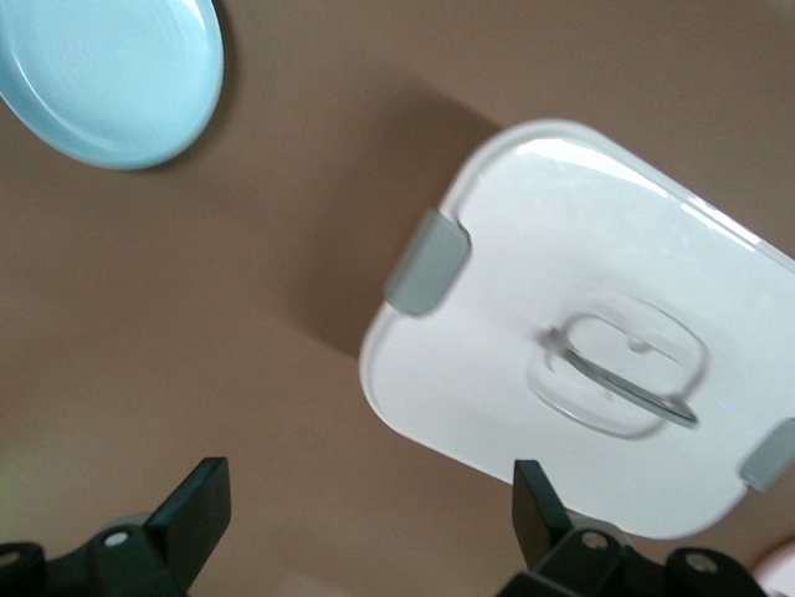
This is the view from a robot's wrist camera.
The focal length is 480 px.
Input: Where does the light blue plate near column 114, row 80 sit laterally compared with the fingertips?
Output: 22.3 cm left
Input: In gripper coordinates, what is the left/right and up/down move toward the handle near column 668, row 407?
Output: 19.7 cm right, then 2.5 cm down
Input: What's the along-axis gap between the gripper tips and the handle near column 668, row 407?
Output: 16.8 cm
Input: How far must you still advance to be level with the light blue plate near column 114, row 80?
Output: 24.3 cm
